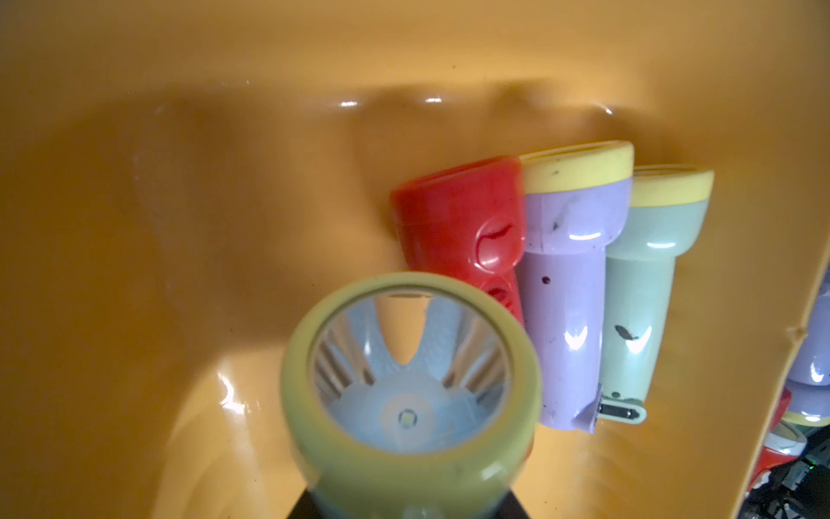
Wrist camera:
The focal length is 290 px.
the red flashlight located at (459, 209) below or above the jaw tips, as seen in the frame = above
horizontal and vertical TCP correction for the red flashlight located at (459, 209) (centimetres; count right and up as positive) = +1.6, +6.6
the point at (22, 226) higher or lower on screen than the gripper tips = higher
